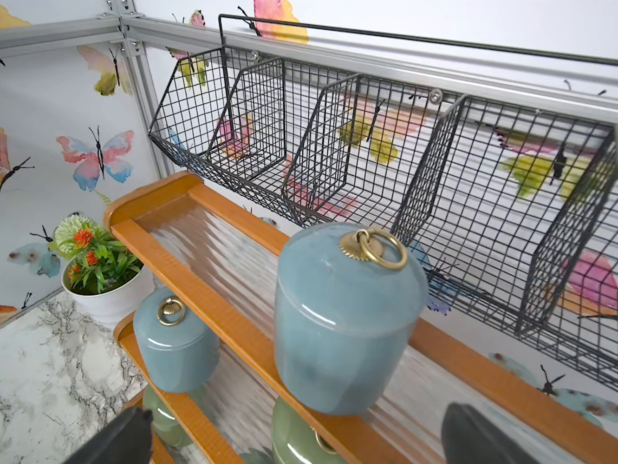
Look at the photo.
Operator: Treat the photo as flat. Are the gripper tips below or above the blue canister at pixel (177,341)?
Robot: below
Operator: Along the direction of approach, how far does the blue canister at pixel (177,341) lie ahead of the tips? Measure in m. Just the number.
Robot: 0.143
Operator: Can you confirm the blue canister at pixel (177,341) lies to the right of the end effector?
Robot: nope
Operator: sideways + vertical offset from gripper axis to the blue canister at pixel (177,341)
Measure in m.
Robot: 0.098 left, 0.099 down
